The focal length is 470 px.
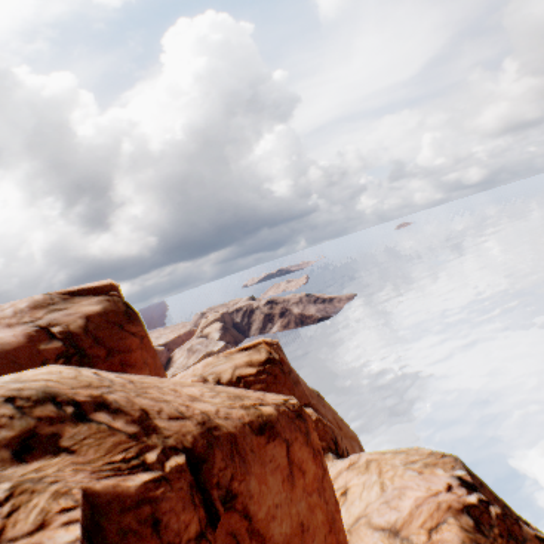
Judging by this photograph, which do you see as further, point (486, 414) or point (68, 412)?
point (486, 414)

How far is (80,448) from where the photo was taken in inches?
453

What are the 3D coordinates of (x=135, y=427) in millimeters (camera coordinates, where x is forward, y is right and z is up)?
(12802, -3316, -3731)

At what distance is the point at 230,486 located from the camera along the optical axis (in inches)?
528

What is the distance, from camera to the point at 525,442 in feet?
162

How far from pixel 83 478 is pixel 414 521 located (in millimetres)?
14332

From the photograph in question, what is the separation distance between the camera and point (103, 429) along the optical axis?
12.3 metres

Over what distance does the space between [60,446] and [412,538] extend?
556 inches

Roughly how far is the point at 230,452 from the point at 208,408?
1.70 meters

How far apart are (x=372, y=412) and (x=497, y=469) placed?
2293 centimetres

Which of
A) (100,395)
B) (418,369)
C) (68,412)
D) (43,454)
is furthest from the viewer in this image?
(418,369)

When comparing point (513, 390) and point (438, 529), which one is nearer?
point (438, 529)

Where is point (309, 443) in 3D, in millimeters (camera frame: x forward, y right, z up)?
(17841, 1404, -5893)

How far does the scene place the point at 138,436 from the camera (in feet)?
41.2

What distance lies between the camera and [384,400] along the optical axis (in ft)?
233

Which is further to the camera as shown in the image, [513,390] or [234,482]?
[513,390]

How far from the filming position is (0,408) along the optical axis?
11751 mm

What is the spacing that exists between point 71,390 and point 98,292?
1107cm

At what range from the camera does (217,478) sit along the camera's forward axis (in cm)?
1320

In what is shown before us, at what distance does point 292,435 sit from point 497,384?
54911 mm

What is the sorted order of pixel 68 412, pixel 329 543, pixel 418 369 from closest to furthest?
pixel 68 412, pixel 329 543, pixel 418 369

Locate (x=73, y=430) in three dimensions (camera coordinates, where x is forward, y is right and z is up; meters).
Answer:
(11.90, -4.48, -3.50)

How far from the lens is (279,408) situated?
57.6 feet
